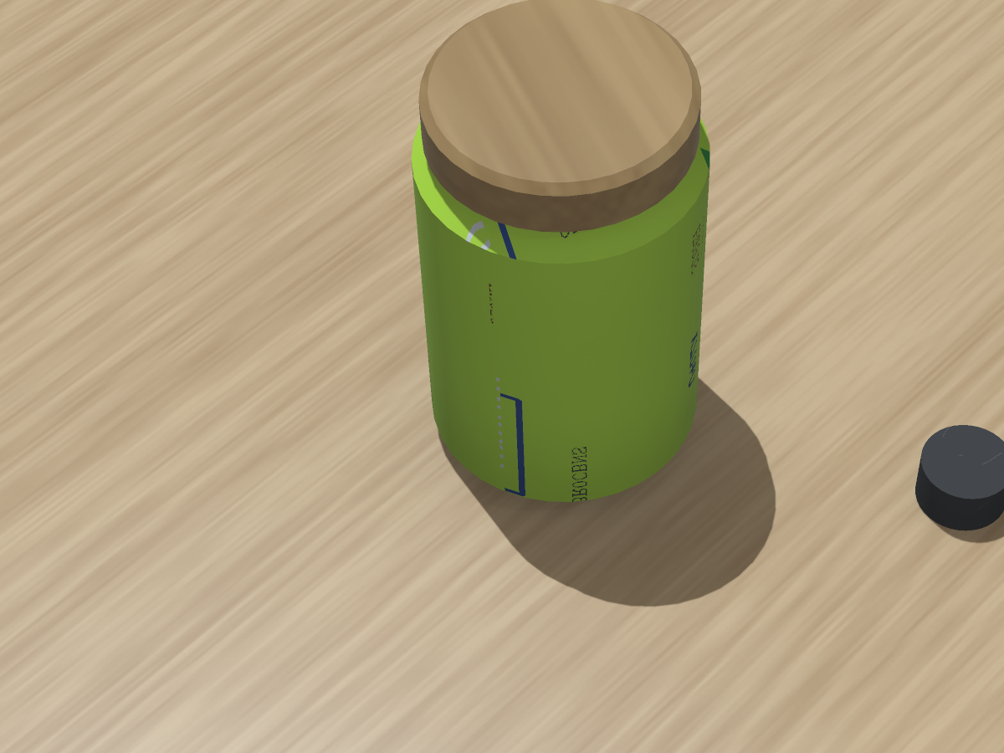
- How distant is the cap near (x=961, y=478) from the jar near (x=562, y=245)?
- 12.4 centimeters
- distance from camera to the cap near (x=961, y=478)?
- 55.8 centimeters
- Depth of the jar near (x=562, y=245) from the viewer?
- 49.9 centimeters
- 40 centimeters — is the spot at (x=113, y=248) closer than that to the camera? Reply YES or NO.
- NO
